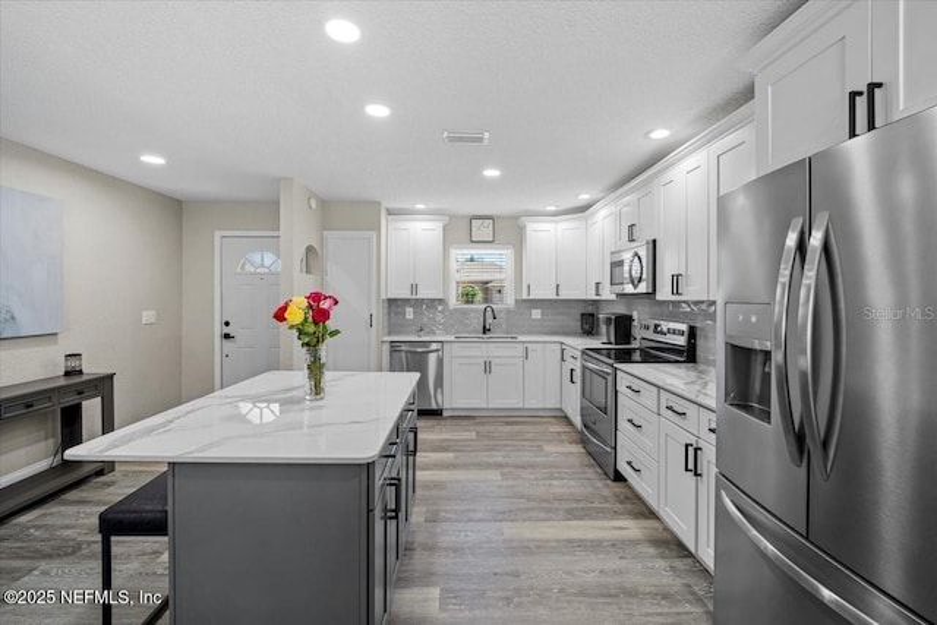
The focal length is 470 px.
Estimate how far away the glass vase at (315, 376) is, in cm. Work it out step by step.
Opposite edges: (315, 346), (316, 400)
Physical span ≈ 25.6 cm
Apparent span = √((316 - 315)² + (400 - 346)²) = 54 px
Depth = focal length × physical span / apparent span = 470 × 25.6 / 54 = 222.8 cm
